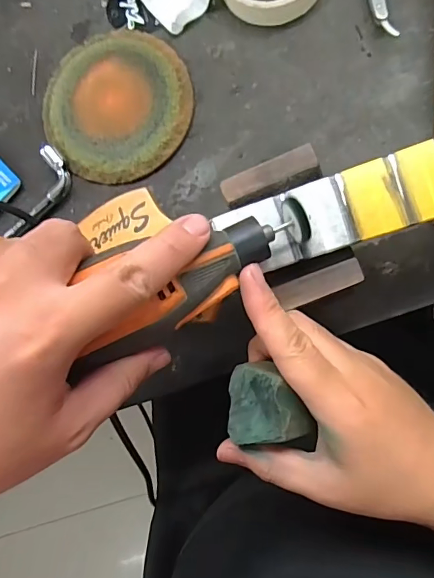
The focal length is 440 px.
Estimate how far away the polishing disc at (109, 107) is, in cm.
34.6
